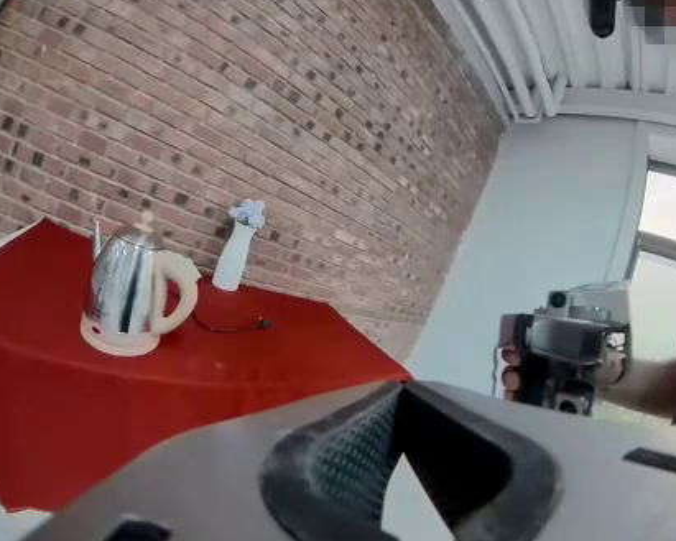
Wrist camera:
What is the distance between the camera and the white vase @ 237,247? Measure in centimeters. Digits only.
90.2
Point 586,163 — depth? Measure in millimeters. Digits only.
1113
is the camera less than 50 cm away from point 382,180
No.
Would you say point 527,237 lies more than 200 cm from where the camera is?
No.
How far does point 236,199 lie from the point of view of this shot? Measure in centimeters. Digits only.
93.6
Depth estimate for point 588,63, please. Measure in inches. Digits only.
33.4
